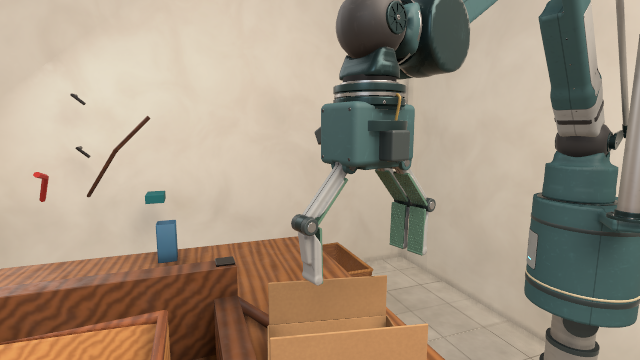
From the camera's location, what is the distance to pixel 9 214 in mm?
2088

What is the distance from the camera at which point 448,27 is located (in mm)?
433

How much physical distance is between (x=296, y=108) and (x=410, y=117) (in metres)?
2.273

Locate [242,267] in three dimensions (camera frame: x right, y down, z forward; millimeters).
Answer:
(-249, 282, 1101)

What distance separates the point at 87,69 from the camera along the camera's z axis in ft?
6.984

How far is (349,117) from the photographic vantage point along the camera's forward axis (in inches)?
14.97

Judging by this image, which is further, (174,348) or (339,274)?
(339,274)

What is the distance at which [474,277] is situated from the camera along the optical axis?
2.359 metres

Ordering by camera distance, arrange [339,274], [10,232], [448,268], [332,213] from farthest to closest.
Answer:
[332,213] → [448,268] → [10,232] → [339,274]

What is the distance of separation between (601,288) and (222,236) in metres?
2.216

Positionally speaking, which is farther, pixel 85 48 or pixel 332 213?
pixel 332 213

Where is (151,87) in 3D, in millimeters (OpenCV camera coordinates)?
(-1116, -613, 2266)

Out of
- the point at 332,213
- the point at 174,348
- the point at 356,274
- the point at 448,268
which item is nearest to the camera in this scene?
the point at 174,348

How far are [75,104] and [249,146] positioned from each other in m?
1.104

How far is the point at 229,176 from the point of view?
8.282 feet

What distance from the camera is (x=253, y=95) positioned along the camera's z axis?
250.7 cm

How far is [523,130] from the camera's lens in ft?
6.437

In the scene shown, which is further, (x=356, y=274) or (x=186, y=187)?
(x=186, y=187)

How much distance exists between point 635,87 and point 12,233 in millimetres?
2989

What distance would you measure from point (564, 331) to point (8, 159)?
2.878 meters

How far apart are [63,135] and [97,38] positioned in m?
0.639

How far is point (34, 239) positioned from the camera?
7.056ft

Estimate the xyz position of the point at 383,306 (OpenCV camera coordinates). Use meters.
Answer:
(0.117, 0.233, 0.629)
